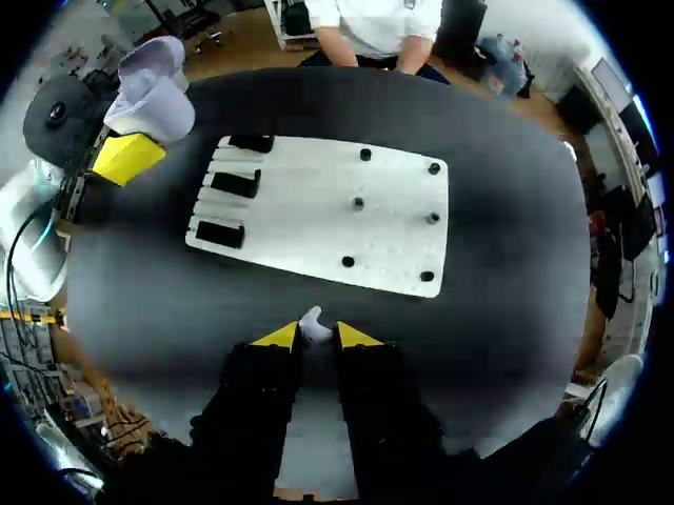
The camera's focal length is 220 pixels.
**Question:** What's the as-the-crow-flies distance from the board @ (316,247) to the point at (268,71)? A rough figure will do.
**Answer:** roughly 13 in

**Question:** What's the as-the-crow-flies distance from the point at (183,308) to the point at (389,311)? A rough figure will do.
**Answer:** roughly 10 in

**Question:** What's the as-the-crow-flies distance from the point at (456,173) to the point at (413,311)? A rough figure will do.
**Answer:** roughly 7 in

**Question:** What's the as-the-crow-flies distance from the point at (172,210) to the point at (394,146)? A rough figure will do.
**Answer:** roughly 12 in

**Question:** How far back from the lens is the board @ (316,247)? A rough figure will do.
**Answer:** roughly 9 in

**Question:** Guess how far the point at (183,308) is from the lens. A rough figure will do.
**Answer:** roughly 9 in

**Question:** Looking at this photo, what's the depth of the point at (394,146)? A rough figure will do.
**Answer:** roughly 9 in

